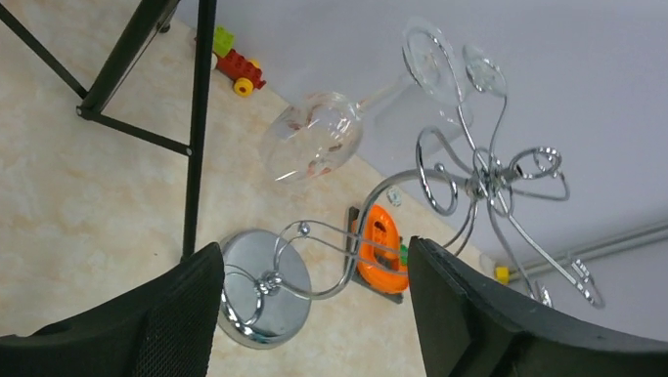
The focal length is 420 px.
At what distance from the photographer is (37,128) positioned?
0.415 m

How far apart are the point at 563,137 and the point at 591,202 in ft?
0.655

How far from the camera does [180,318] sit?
99 millimetres

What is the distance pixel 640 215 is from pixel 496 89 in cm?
67.6

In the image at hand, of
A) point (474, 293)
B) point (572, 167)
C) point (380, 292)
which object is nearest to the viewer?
point (474, 293)

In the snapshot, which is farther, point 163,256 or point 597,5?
point 597,5

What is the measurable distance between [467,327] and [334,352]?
516 mm

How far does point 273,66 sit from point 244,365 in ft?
1.459

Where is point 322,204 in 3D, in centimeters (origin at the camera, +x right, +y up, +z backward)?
(-1.9, -2.6, -67.3)

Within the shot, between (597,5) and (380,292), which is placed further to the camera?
(380,292)

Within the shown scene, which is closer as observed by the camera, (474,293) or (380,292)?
(474,293)

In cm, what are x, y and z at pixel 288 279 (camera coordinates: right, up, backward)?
(-5.9, -11.7, -53.7)

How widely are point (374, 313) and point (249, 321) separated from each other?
0.788 ft

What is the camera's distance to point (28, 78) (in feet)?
1.408

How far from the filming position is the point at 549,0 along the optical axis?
1.822ft

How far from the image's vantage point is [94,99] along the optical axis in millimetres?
415

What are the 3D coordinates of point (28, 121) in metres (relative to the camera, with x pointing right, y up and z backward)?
(-0.307, 0.067, -0.412)

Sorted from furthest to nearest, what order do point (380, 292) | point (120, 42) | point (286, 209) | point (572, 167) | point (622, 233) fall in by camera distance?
1. point (622, 233)
2. point (572, 167)
3. point (380, 292)
4. point (286, 209)
5. point (120, 42)

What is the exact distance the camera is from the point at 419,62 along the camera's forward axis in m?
0.291

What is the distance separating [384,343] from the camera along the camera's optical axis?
2.114 feet

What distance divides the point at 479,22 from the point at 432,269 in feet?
1.833

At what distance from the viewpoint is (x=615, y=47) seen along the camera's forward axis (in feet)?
1.948

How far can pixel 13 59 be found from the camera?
1.400 feet
